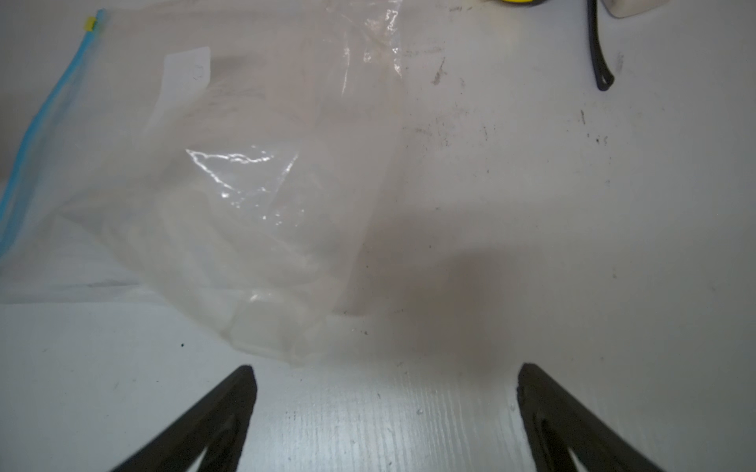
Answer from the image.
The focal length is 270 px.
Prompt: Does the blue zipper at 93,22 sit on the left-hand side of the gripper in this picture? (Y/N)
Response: Y

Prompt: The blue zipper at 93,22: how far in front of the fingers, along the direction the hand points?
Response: ~26.2 cm

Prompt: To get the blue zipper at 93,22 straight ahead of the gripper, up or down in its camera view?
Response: up

